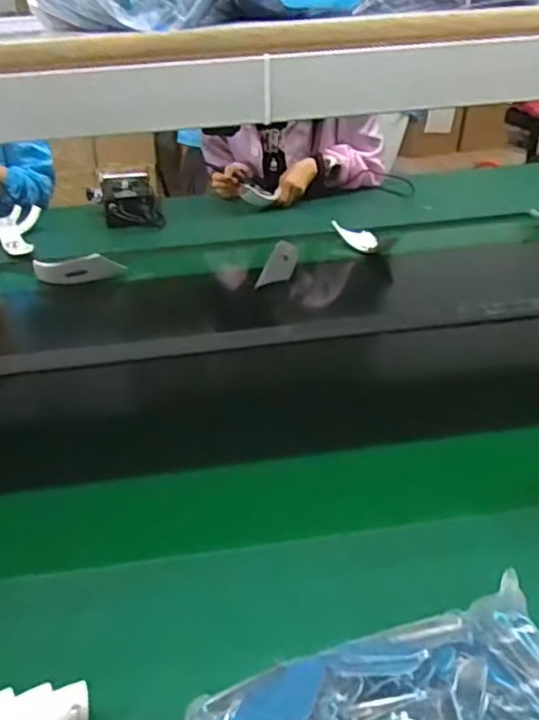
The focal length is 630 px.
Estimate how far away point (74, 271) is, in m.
1.21
